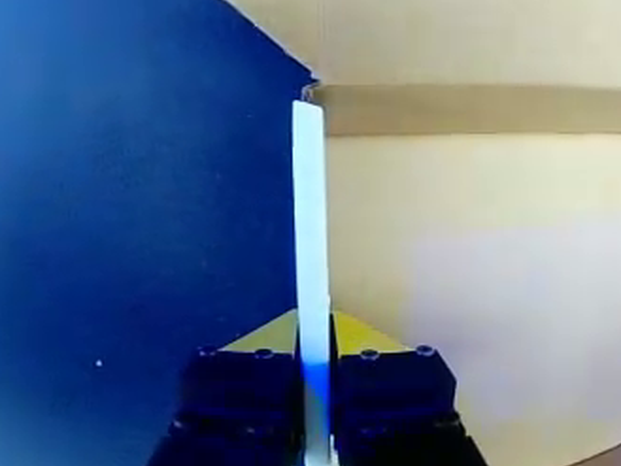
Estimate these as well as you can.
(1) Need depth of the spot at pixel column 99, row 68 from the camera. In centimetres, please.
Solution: 13 centimetres
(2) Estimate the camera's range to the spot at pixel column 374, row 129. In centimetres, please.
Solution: 11 centimetres
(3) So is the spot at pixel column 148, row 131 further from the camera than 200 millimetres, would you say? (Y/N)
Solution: N
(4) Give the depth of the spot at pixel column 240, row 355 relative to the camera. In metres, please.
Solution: 0.08 metres
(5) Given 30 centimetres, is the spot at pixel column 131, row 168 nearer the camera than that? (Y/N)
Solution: Y
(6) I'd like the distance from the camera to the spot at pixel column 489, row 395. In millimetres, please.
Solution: 115 millimetres
